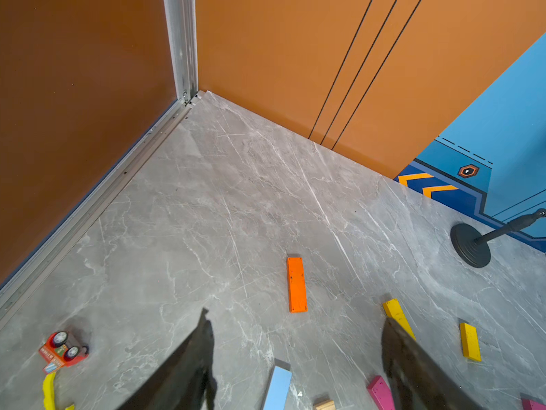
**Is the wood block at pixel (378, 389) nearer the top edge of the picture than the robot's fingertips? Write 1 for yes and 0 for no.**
0

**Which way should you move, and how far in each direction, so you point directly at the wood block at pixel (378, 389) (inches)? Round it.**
5 in right; 13 in down

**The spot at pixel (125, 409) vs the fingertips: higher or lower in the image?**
Lower

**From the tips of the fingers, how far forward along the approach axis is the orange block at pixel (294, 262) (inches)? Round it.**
Roughly 11 in

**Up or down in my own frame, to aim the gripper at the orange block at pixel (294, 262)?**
Down

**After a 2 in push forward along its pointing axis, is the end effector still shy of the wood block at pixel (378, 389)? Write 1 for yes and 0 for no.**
1

